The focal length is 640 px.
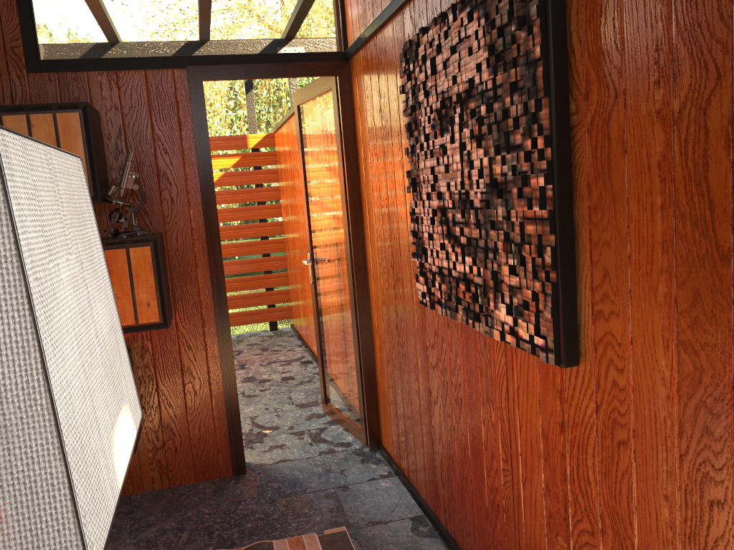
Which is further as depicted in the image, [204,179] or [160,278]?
[204,179]

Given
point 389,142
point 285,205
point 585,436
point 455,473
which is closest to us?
point 585,436

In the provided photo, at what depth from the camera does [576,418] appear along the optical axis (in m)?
1.40

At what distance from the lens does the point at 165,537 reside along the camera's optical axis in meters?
2.56

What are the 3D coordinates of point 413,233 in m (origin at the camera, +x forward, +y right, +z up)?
(2.14, 0.16, 0.14)

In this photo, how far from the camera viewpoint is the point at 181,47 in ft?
9.31

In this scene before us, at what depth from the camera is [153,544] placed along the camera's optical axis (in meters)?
2.51

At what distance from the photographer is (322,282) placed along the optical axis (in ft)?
11.9

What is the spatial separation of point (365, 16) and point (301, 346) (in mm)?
3484

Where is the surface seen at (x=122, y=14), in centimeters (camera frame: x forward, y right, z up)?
(276, -106, 113)

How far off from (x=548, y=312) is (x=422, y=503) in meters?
1.52

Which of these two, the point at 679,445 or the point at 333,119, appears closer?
the point at 679,445

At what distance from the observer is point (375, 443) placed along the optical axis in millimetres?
3239

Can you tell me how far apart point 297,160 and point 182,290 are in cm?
220

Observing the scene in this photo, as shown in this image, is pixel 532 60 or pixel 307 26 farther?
pixel 307 26

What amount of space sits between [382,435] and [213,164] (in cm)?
370

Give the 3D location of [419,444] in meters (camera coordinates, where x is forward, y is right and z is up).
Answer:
(2.59, 0.21, -0.69)

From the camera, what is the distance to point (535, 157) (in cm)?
132

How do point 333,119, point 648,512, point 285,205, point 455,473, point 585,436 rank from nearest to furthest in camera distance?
point 648,512, point 585,436, point 455,473, point 333,119, point 285,205

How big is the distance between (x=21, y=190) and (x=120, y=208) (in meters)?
2.60

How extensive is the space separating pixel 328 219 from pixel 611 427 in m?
2.32

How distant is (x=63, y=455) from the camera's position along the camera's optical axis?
370 mm

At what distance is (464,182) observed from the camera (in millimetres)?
1722
